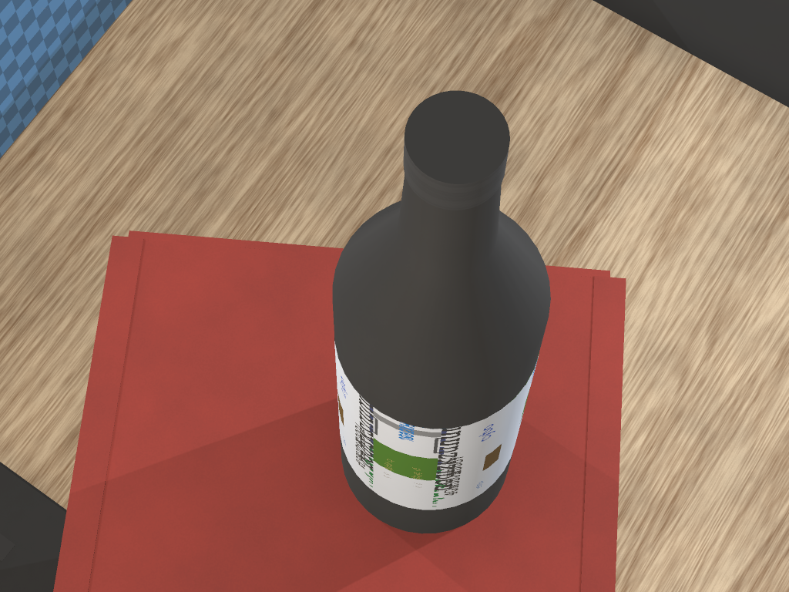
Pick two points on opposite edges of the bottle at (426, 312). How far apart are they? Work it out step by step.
True size ≈ 7.4 cm
Edge pixels: (334, 317), (549, 306)
Apparent size = √((549 − 334)² + (317 − 306)²) = 215 px
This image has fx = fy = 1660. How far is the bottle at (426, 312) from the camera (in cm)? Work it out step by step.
Distance = focal length × true size / apparent size = 1660 × 7.4 / 215 = 57.1 cm
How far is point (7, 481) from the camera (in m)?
1.30
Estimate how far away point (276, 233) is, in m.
1.40
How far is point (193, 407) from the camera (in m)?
0.76
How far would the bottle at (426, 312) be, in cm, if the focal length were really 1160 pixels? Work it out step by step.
Distance = focal length × true size / apparent size = 1160 × 7.4 / 215 = 39.9 cm
